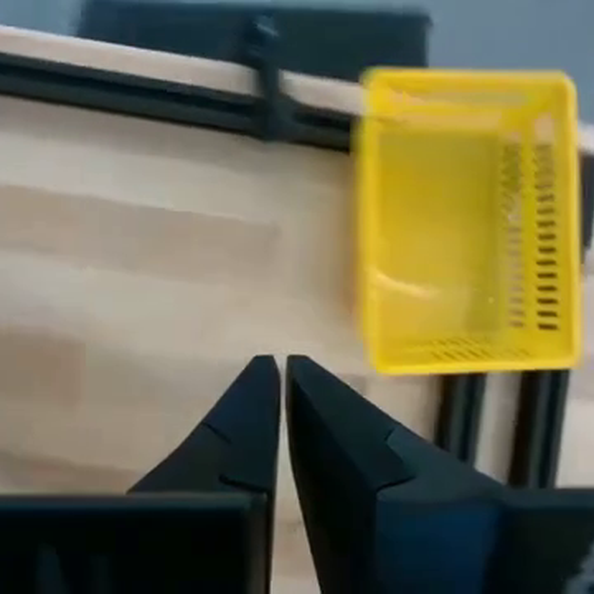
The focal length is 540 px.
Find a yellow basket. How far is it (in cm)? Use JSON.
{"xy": [466, 137], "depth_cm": 34.5}
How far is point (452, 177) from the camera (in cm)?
34.6
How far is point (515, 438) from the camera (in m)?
0.348
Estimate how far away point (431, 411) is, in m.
0.347
